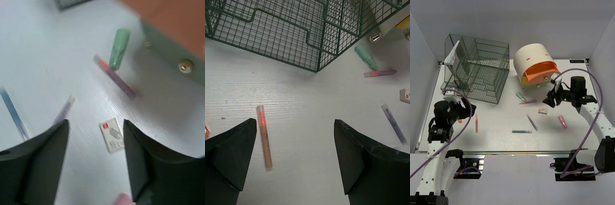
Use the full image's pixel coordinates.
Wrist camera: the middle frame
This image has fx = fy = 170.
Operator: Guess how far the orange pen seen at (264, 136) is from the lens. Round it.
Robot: 30 centimeters
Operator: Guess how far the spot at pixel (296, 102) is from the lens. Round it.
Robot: 35 centimeters
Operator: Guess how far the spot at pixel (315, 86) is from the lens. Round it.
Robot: 38 centimeters
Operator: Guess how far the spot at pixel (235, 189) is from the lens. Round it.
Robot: 10 centimeters
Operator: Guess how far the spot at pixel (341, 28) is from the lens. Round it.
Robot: 23 centimeters
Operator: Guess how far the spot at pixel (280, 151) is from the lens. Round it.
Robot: 32 centimeters
